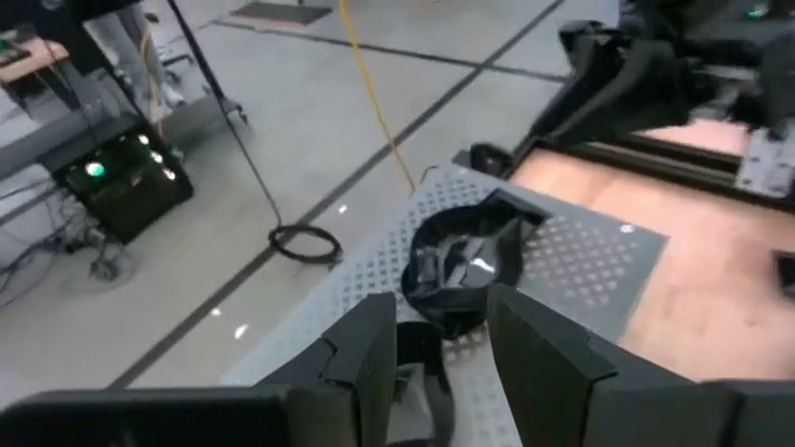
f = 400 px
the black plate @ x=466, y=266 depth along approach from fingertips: 0.202 metres
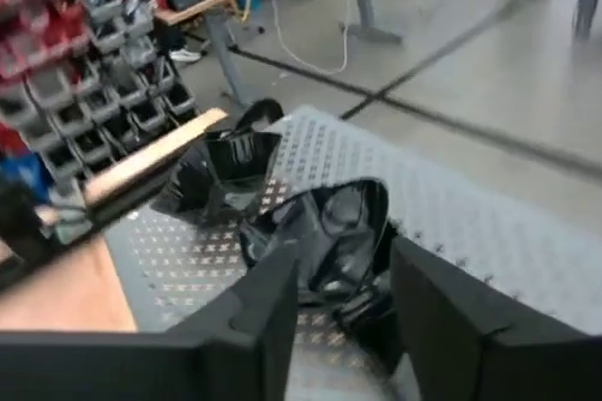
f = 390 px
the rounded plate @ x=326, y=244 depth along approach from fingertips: 0.109 metres
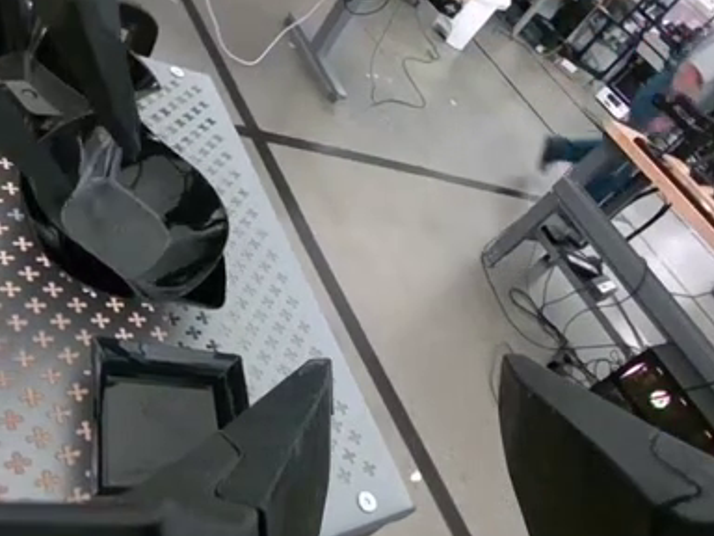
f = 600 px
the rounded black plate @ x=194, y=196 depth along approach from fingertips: 0.178 metres
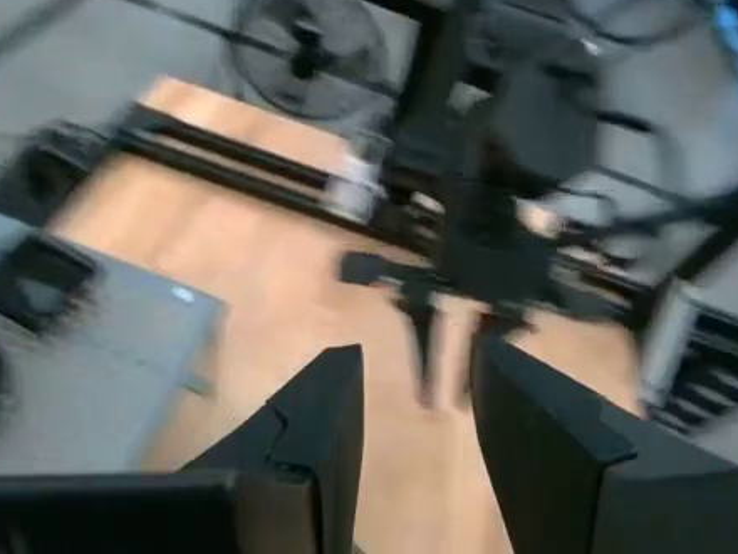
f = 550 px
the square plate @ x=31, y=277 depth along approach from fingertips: 0.254 metres
